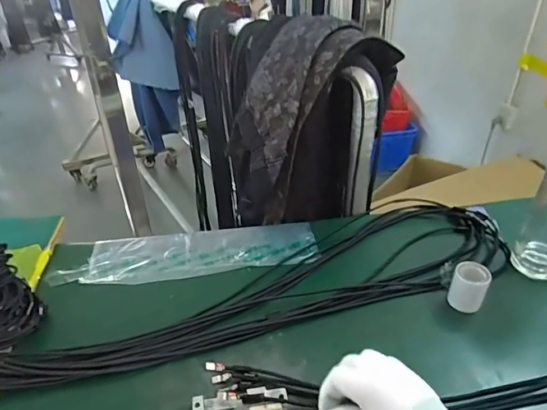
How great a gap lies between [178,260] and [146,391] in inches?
7.88

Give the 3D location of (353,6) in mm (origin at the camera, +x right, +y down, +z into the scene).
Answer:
(187, -466, 1032)

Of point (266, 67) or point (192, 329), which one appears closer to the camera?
point (192, 329)

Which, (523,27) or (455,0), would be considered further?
(455,0)

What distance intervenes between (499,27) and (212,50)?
117.3cm

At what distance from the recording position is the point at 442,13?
6.126 feet

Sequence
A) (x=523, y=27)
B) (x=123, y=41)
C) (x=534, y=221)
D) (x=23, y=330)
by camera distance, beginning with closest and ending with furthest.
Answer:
(x=23, y=330), (x=534, y=221), (x=123, y=41), (x=523, y=27)

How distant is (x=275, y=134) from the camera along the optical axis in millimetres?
633

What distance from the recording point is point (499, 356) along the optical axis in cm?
53.6

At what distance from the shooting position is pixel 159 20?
1.253 m

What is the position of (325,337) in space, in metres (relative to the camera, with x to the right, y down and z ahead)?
(0.065, 0.167, 0.538)

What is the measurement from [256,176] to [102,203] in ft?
5.745

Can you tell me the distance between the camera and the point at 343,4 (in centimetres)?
104.2

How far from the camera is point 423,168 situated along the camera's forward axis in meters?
1.714

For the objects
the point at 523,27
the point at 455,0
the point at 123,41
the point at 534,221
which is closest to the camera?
the point at 534,221

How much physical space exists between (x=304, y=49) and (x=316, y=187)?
0.689ft

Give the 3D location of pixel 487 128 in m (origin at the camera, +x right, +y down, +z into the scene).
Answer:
(0.825, -0.293, 1.701)

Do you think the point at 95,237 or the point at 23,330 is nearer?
the point at 23,330

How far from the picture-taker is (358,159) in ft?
2.157

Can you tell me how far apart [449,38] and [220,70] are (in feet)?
4.409

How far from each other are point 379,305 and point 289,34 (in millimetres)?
406

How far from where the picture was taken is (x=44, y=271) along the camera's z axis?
596 mm

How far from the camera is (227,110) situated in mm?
931
